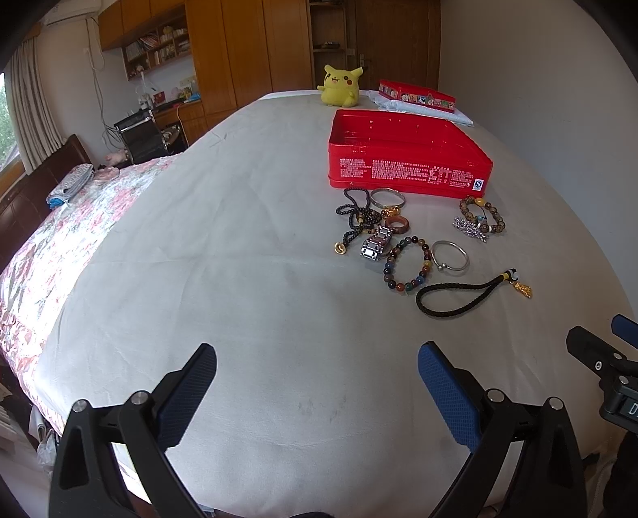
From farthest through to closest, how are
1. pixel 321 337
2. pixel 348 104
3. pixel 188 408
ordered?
1. pixel 348 104
2. pixel 321 337
3. pixel 188 408

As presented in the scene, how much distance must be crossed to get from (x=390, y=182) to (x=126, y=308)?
37.7cm

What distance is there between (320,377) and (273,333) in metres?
0.054

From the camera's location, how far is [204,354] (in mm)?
91

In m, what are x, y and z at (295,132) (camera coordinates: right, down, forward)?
(-0.055, -0.302, 0.537)

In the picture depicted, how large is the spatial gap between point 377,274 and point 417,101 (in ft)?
2.619

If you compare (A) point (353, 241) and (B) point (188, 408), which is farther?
(A) point (353, 241)

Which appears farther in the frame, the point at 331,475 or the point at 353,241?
the point at 353,241

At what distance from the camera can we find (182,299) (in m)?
0.223

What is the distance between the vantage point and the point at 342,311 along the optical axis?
207 millimetres

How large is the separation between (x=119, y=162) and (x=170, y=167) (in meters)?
2.304

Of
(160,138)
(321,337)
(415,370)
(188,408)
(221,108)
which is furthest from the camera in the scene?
(221,108)

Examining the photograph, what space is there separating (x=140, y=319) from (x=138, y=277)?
0.068 metres

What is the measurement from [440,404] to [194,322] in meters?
0.208

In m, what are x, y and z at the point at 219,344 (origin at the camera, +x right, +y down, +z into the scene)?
(-0.084, 0.071, 0.190)

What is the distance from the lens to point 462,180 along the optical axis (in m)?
0.307

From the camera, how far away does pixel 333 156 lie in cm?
31.7

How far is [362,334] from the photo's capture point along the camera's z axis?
0.191 meters

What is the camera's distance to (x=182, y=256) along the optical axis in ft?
0.878

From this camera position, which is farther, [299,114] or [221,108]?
[221,108]

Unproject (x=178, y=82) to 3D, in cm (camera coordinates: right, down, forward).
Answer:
(-172.4, -221.7, 213.0)

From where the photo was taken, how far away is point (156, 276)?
24.8 centimetres

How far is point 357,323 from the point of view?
0.198 meters
